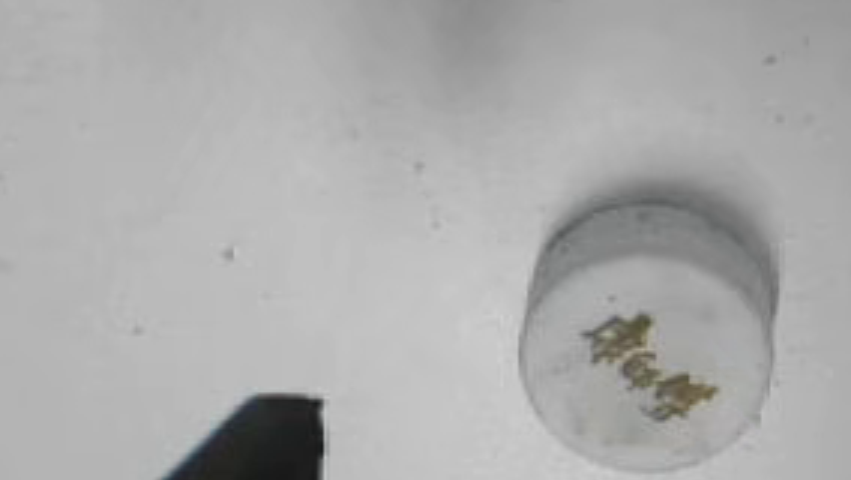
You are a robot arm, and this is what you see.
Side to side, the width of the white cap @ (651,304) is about 3 cm.
